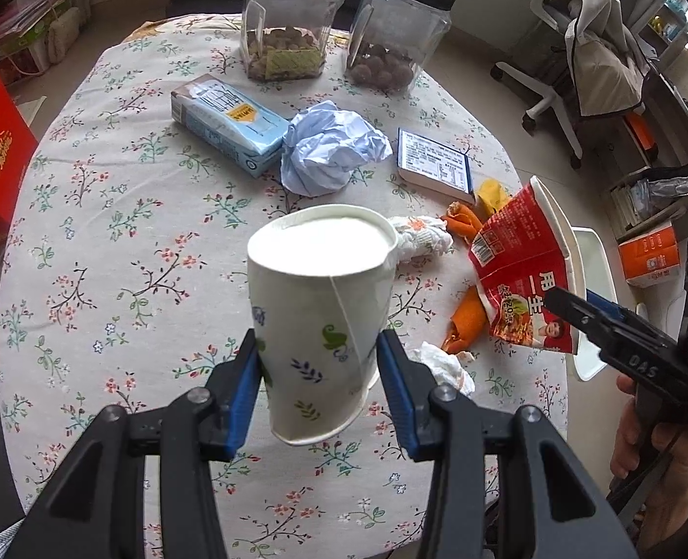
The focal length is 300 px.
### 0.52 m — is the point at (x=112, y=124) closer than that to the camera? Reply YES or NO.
YES

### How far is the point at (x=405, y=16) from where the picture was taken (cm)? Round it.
22

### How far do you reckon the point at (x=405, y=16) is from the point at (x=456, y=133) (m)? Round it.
0.17

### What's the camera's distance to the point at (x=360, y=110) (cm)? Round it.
30

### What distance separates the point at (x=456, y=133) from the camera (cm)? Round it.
34

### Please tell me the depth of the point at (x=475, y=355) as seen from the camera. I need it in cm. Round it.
26

